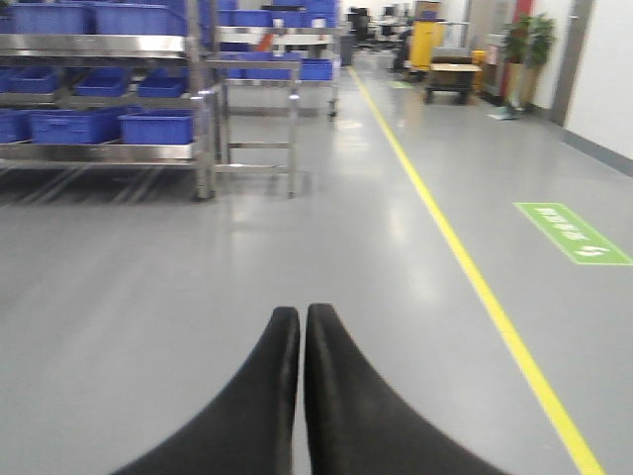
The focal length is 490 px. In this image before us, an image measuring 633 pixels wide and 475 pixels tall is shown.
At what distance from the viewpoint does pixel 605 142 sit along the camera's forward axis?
368.2 cm

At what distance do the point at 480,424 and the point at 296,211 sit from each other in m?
1.614

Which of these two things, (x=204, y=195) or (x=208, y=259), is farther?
(x=204, y=195)

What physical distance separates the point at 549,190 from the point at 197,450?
134.73 inches

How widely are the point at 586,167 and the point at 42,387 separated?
364.5 centimetres

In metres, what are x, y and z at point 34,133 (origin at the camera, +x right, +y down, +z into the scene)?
(-1.437, -0.438, 2.594)

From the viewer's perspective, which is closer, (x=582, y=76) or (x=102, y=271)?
(x=102, y=271)

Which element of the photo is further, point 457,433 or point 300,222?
point 300,222

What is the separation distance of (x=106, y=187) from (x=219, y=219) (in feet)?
2.915

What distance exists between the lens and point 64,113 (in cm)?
256.0

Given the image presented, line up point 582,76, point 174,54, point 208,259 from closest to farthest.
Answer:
point 208,259, point 174,54, point 582,76

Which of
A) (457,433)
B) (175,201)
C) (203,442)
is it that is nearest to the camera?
(203,442)

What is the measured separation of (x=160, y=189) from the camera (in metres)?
3.004

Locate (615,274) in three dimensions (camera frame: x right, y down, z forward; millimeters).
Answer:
(1328, 251, 2127)

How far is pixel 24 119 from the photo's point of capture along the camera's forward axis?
8.621ft

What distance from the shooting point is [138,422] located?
4.229 feet

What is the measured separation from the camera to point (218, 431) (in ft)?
0.219

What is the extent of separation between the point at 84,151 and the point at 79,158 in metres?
0.047

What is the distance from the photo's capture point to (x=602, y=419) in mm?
1351

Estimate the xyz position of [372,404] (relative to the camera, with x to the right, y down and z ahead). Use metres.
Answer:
(0.010, 0.029, 0.076)

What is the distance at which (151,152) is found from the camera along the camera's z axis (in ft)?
8.616

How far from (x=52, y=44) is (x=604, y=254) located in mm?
2825

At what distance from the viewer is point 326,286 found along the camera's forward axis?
197.8 cm
